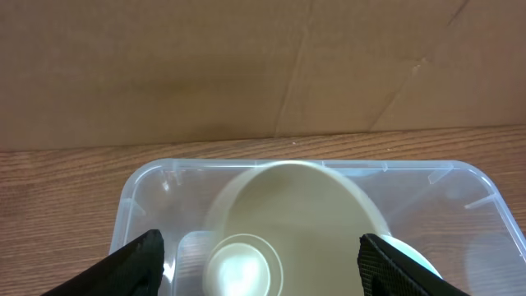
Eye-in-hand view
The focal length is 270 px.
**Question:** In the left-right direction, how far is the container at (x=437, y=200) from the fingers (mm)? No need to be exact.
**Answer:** 156 millimetres right

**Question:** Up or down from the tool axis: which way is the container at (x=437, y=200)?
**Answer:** down

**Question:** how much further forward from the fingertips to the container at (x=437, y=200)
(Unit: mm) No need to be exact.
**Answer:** 123 millimetres

